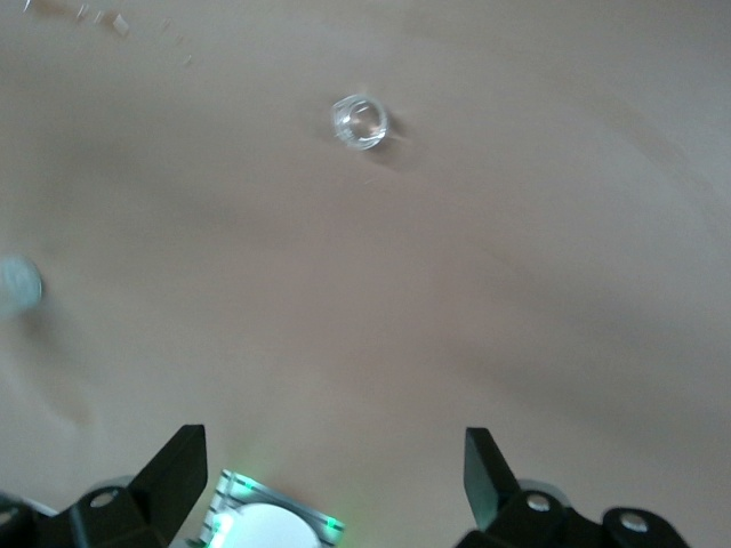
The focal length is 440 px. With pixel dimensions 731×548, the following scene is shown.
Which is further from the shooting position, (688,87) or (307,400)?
(307,400)

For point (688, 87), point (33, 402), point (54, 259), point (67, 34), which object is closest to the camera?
point (688, 87)

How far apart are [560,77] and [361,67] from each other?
0.629 ft

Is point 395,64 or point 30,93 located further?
point 30,93

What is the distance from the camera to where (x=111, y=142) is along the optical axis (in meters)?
0.520

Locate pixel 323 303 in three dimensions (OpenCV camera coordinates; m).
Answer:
(-0.054, 0.033, 0.535)

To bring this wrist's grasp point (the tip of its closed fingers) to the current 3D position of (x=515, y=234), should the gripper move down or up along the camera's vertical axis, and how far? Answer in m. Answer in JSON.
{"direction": "up", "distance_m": 0.103}

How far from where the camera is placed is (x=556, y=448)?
0.541m

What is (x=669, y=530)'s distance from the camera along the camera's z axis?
0.313ft

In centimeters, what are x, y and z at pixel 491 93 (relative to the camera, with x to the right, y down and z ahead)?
(12.0, -17.8, 42.9)

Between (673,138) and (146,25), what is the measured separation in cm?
54.6

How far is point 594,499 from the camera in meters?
0.555

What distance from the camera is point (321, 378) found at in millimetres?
571

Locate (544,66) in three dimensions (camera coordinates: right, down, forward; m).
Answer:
(0.166, -0.197, 0.414)

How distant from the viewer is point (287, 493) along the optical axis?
64.7 cm

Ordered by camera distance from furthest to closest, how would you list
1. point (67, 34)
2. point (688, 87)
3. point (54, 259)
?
point (54, 259) → point (67, 34) → point (688, 87)

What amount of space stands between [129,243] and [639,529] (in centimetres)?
59.8

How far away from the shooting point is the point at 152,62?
480 mm

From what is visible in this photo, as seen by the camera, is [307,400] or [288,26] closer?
[288,26]

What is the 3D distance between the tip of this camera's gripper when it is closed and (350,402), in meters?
0.424

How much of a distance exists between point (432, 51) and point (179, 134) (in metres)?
0.292

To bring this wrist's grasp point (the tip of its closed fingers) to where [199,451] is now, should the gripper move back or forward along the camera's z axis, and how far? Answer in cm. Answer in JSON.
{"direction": "back", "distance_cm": 1.9}

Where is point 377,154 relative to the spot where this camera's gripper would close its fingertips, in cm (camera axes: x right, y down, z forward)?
(2.0, -18.8, 30.4)

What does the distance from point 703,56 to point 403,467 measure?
1.824 feet

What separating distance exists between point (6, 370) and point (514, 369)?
2.440 feet

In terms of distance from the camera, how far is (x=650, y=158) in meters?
0.422

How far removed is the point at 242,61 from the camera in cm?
46.2
